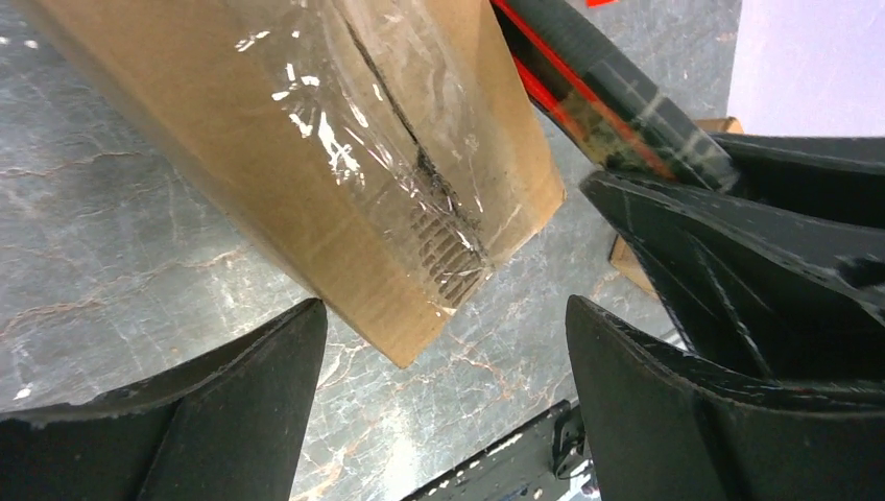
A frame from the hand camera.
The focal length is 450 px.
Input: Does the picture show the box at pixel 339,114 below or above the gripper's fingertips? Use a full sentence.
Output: In the picture, the box at pixel 339,114 is above the gripper's fingertips.
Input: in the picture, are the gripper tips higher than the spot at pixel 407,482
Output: Yes.
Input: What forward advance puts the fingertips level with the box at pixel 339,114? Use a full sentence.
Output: Counting only the direction the gripper points, the box at pixel 339,114 is ahead of the jaw tips by 2.0 centimeters.
